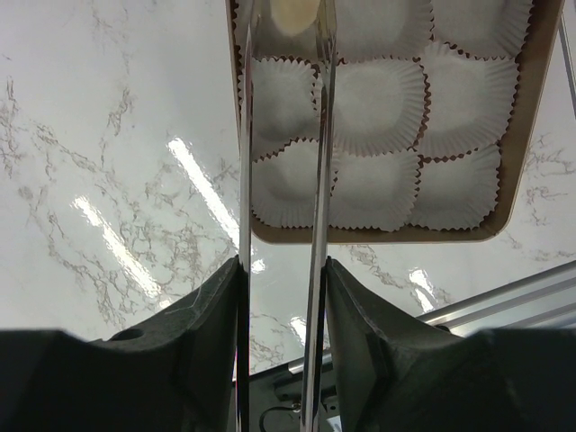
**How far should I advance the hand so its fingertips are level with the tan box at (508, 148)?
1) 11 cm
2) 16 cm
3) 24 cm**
1

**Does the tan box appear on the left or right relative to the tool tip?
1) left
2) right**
2

